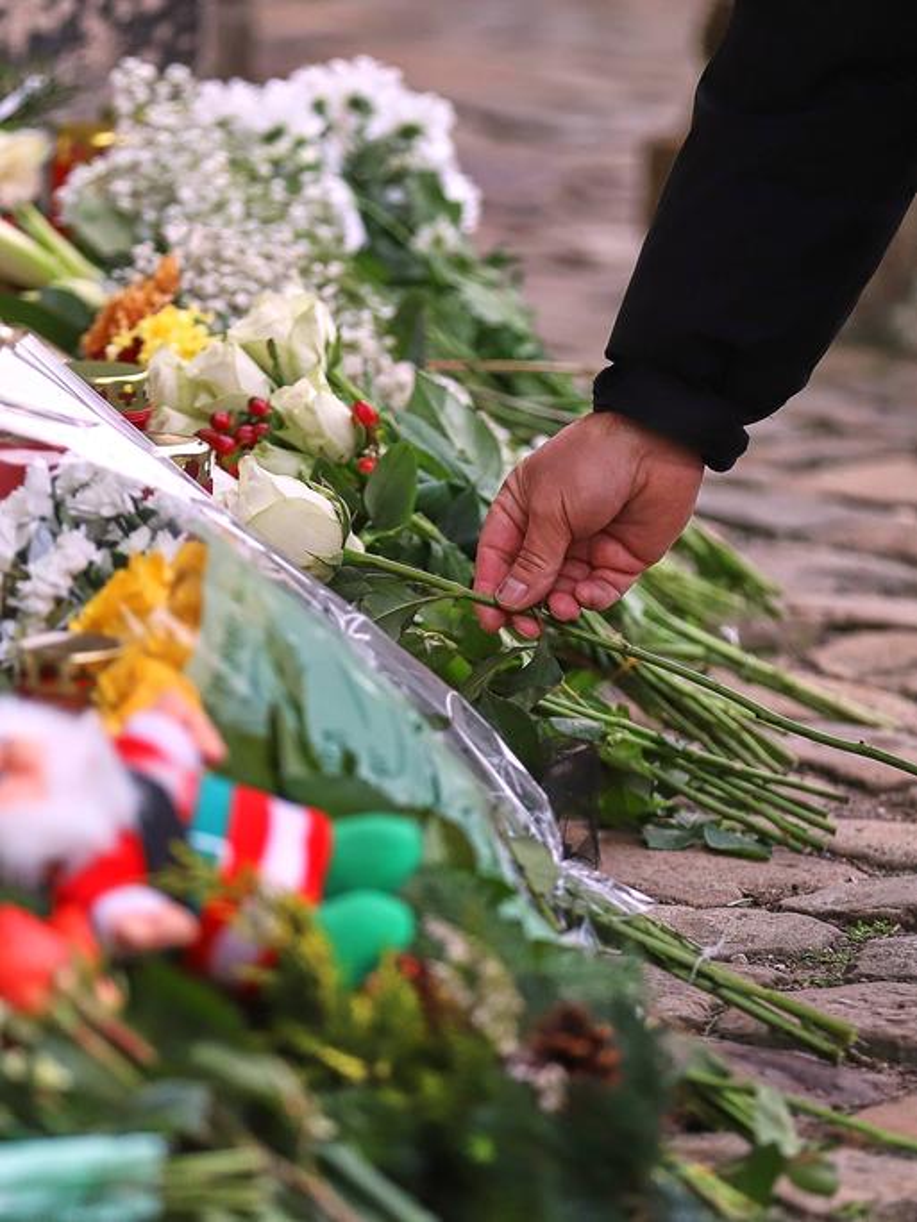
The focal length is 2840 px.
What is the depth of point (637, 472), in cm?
185.4
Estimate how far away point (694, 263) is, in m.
1.82
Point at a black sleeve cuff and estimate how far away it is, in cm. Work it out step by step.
Position in the image: (674, 411)
Edges: (599, 376), (746, 447)
Apparent size = √((746 - 599)² + (447 - 376)²) = 163 px
True size ≈ 10.5 cm
Distance = focal length · true size / apparent size = 2840 · 10.5 / 163 = 182.9 cm
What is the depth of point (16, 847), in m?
1.38
